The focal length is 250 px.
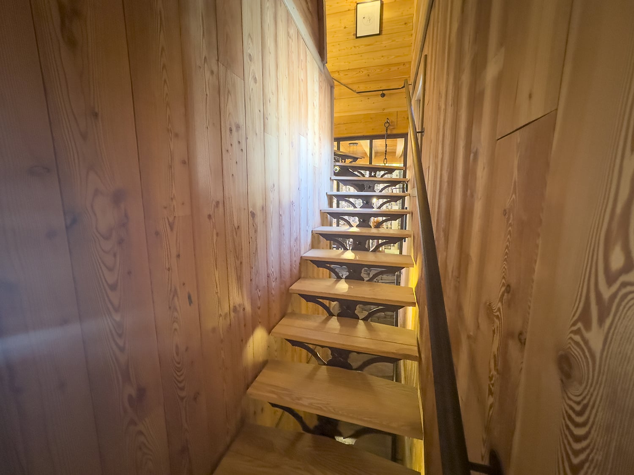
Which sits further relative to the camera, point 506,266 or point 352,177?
point 352,177

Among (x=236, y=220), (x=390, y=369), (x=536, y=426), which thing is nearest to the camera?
(x=536, y=426)

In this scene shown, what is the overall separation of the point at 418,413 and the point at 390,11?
481 centimetres

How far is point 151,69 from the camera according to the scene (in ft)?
2.62

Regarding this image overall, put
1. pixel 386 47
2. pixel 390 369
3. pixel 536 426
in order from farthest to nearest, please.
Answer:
pixel 390 369, pixel 386 47, pixel 536 426

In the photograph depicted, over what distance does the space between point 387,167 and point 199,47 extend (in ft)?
9.92

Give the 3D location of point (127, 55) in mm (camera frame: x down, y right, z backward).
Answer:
(-525, -543, -727)

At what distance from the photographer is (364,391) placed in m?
1.39

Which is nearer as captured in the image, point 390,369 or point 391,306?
point 391,306

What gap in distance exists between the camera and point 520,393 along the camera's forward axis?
46cm

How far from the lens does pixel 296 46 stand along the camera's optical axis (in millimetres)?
1975

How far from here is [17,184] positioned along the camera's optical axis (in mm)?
519

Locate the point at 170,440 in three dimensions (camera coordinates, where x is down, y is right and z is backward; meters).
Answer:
(0.75, -0.54, -0.93)

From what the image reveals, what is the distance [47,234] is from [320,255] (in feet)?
5.69

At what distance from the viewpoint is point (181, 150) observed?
93cm

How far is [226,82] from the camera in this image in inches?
45.9

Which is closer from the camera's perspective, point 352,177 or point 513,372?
point 513,372

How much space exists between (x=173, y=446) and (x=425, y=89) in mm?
2619

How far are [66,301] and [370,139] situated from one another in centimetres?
499

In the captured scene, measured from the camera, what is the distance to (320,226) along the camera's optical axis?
2.82m

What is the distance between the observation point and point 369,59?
403 cm

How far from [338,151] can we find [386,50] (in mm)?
1638

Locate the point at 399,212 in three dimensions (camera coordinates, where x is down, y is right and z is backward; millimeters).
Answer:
(-242, 797, -2451)
